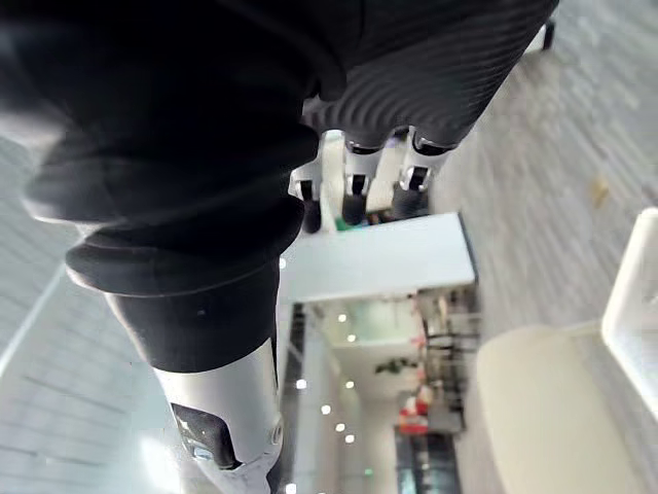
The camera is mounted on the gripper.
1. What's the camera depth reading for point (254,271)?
About 6 centimetres
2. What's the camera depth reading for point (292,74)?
About 5 centimetres
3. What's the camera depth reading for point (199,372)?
About 7 centimetres
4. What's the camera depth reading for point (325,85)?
About 6 centimetres
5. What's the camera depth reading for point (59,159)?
About 4 centimetres
